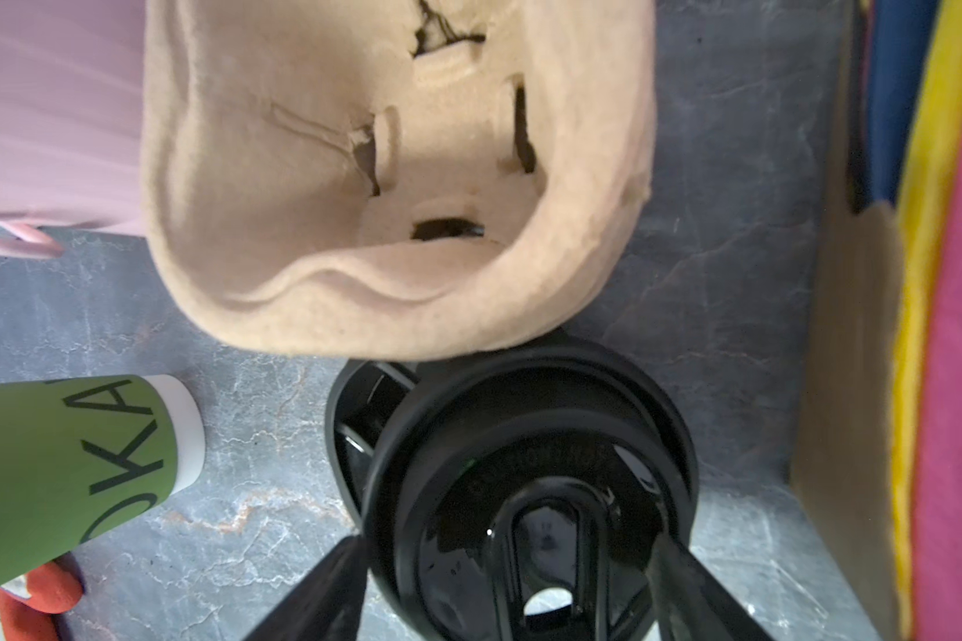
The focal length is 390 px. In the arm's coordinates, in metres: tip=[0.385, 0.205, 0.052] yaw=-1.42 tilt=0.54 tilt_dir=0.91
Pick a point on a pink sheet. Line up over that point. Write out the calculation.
Pink sheet: pixel (43, 64)
Going straight down, the gripper lands at: (552, 491)
Gap right in the image ≈ -0.099 m
Gap up in the image ≈ 0.108 m
Image right, in the arm's axes = (cos(yaw), sin(yaw)) = (cos(-1.42), sin(-1.42)) = (0.150, -0.989)
Image up, in the arm's axes = (-sin(yaw), cos(yaw)) = (0.989, 0.150)
Move = gap right × image right + gap up × image up = -0.099 × (0.150, -0.989) + 0.108 × (0.989, 0.150) = (0.092, 0.114) m
New position = tip + move = (0.385, 0.205) + (0.092, 0.114) = (0.477, 0.319) m
Distance to move = √(0.092² + 0.114²) = 0.146 m
Lined up before the move (within 0.02 m)? 0.146 ≥ 0.02, so no
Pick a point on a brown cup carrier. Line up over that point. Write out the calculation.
Brown cup carrier: pixel (399, 161)
Going straight down, the gripper lands at: (552, 491)
Gap right in the image ≈ -0.036 m
Gap up in the image ≈ 0.096 m
Image right, in the arm's axes = (cos(yaw), sin(yaw)) = (cos(-1.42), sin(-1.42)) = (0.150, -0.989)
Image up, in the arm's axes = (-sin(yaw), cos(yaw)) = (0.989, 0.150)
Move = gap right × image right + gap up × image up = -0.036 × (0.150, -0.989) + 0.096 × (0.989, 0.150) = (0.090, 0.050) m
New position = tip + move = (0.385, 0.205) + (0.090, 0.050) = (0.475, 0.255) m
Distance to move = √(0.090² + 0.050²) = 0.103 m
Lined up before the move (within 0.02 m)? 0.103 ≥ 0.02, so no
